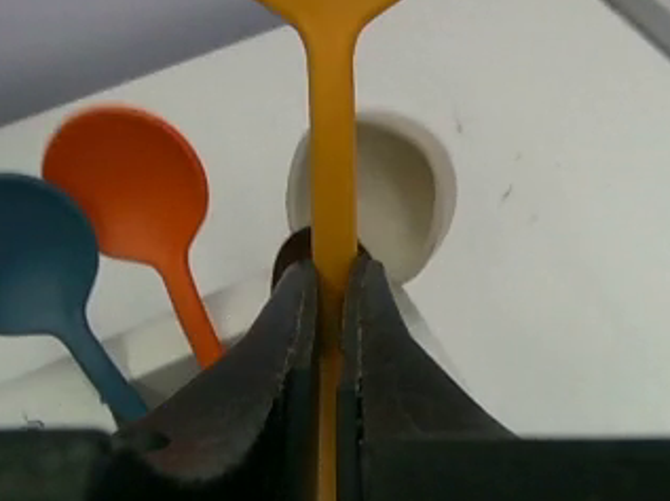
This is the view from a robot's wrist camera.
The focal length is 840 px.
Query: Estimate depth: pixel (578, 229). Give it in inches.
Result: 15.7in.
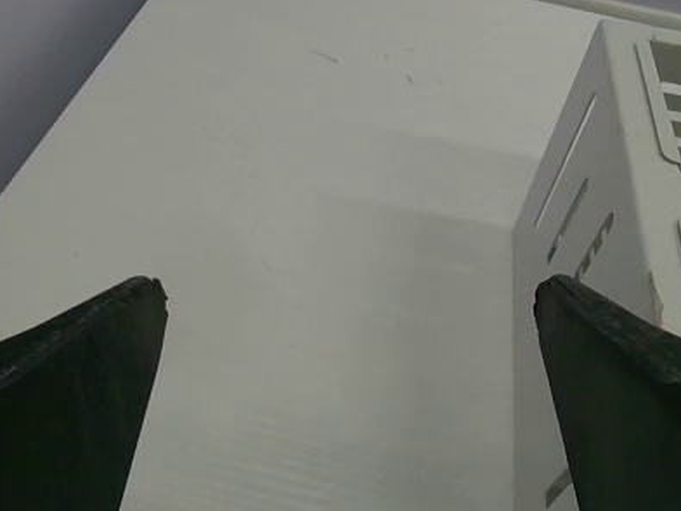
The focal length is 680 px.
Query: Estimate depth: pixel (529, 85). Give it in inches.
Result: 16.9in.
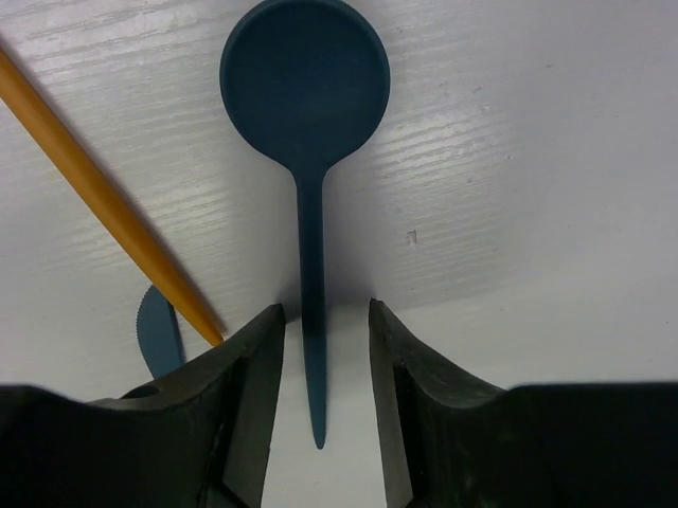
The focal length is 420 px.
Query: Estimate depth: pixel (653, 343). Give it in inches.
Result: 7.3in.
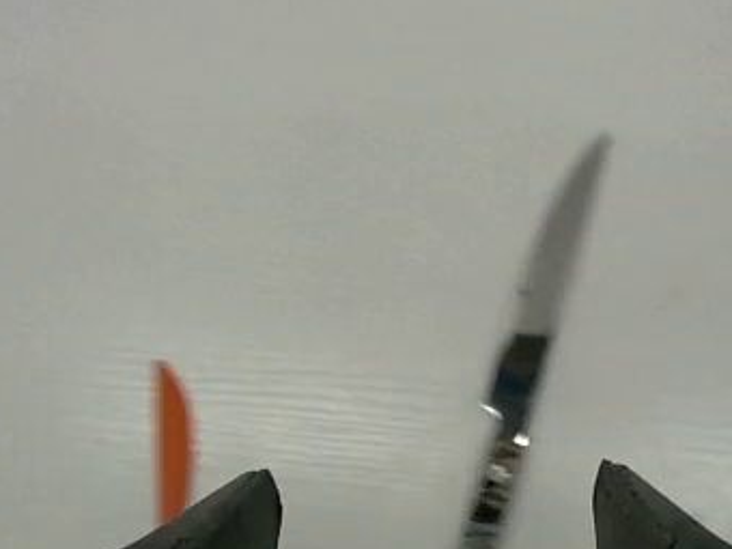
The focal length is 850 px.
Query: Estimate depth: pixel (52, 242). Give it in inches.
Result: 14.7in.
